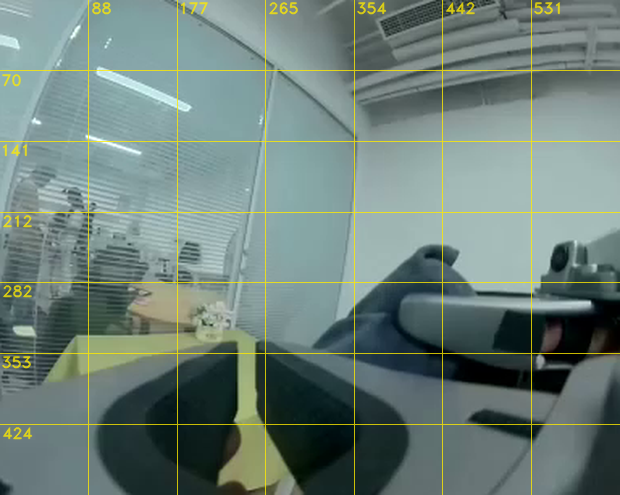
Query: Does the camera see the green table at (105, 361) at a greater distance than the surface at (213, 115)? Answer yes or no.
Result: no
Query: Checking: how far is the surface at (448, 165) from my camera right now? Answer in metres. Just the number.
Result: 2.10
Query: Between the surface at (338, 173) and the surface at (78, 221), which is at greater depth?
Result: surface at (338, 173)
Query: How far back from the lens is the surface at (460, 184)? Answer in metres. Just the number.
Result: 2.02
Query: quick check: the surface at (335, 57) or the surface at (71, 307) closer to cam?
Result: surface at (71, 307)
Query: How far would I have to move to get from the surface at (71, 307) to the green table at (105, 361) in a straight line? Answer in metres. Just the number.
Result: 0.28
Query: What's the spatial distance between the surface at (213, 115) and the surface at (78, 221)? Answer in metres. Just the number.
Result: 0.82
